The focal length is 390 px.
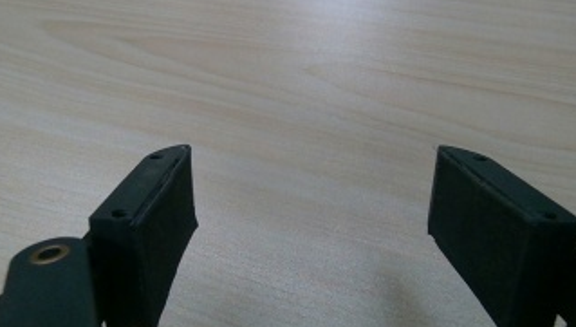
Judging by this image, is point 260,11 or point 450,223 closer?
point 450,223

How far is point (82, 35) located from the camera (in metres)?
0.20

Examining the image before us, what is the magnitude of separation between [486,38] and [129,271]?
184 mm

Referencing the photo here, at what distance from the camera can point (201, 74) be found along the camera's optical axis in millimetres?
177

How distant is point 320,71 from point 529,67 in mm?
92

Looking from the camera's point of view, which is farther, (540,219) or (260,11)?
(260,11)

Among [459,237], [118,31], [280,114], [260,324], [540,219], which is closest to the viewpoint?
[540,219]

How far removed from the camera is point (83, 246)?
0.215 feet

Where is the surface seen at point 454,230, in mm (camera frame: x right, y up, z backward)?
(37, -15, -90)

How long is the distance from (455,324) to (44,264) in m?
0.11

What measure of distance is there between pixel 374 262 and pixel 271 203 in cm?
4.0

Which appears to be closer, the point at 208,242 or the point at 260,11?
the point at 208,242

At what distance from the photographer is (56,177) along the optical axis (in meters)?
0.15

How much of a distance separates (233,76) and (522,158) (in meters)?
0.12

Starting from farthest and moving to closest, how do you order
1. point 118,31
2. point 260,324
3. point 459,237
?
point 118,31, point 260,324, point 459,237

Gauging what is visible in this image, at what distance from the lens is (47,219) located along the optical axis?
0.458 feet

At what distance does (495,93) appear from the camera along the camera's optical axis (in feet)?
0.54

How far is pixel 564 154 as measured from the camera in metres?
0.15

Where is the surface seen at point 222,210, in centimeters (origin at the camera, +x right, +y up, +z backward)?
(-2.3, -1.7, -14.0)

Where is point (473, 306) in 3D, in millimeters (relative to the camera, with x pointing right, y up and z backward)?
(55, -42, -120)

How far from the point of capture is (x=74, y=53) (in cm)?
18.8

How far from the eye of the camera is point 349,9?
19.9cm
